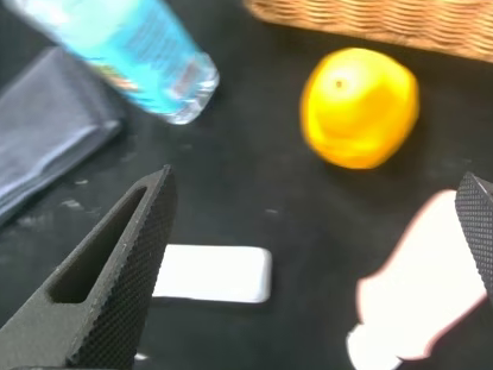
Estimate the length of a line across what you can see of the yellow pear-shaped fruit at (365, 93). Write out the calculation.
Actual size ≈ 6.9 cm
Endpoints: (331, 162), (384, 55)
Size in pixels = √((384 - 331)² + (162 - 55)²) = 119 px
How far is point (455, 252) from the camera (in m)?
0.209
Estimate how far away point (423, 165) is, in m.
0.251
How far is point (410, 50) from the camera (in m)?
0.272
